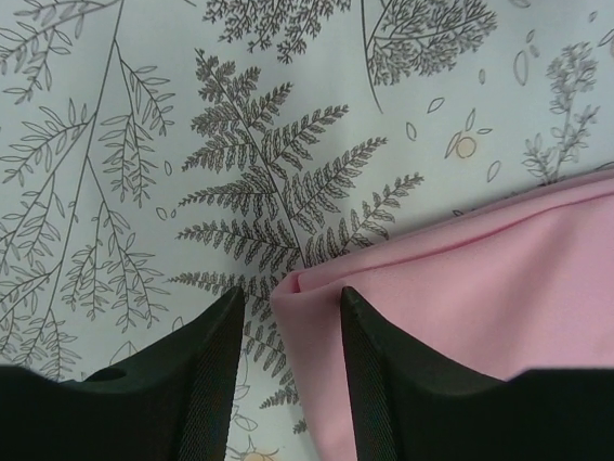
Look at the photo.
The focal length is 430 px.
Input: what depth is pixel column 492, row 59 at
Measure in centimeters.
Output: 14.9
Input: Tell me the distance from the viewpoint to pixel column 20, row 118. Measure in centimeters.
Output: 14.4
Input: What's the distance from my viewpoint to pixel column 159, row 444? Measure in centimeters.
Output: 5.8
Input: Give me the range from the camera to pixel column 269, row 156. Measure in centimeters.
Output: 15.3
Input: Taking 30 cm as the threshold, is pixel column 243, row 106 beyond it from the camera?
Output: no
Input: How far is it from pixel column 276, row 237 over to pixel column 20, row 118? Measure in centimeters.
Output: 9.8
